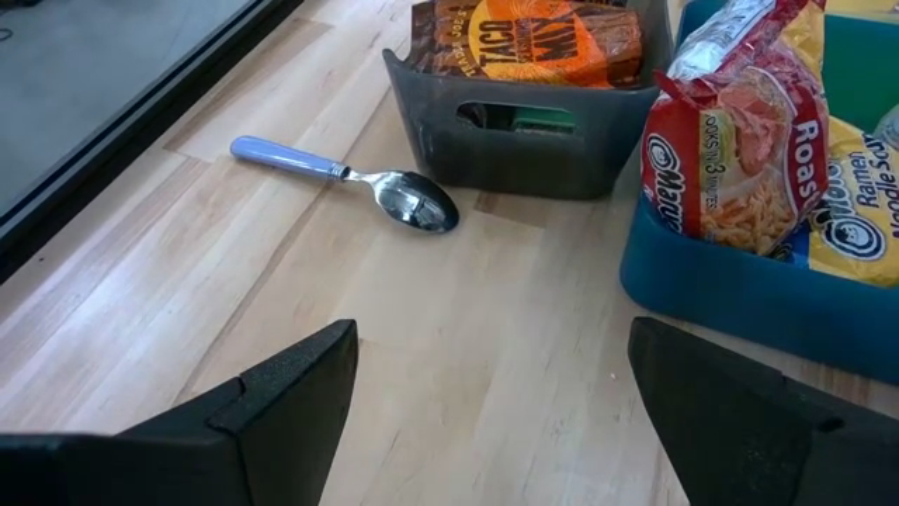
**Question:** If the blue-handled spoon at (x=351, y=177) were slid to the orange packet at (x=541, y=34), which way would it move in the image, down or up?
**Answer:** up

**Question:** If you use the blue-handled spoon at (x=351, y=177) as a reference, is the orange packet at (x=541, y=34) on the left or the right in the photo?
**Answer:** right

